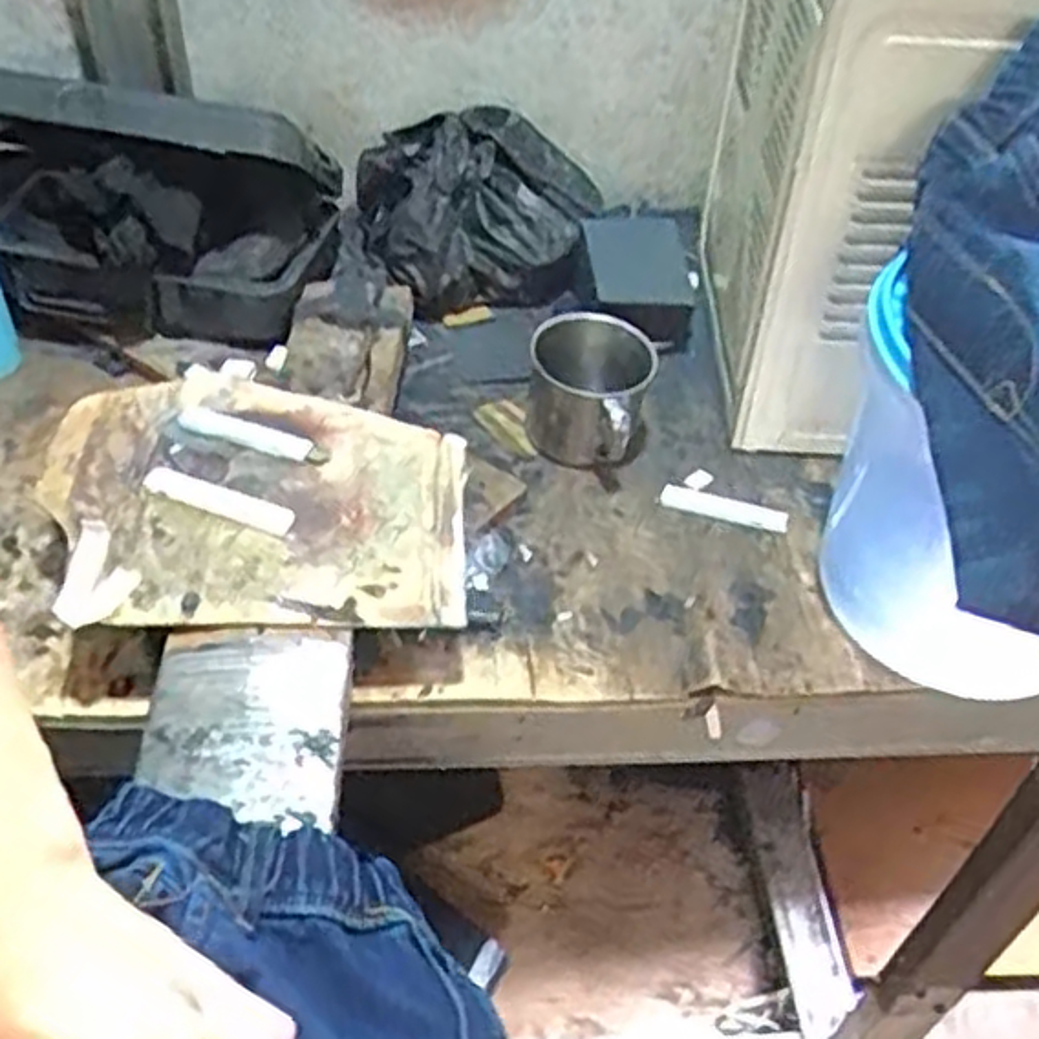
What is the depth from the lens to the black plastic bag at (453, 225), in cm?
87.0
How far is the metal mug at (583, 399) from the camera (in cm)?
75.8
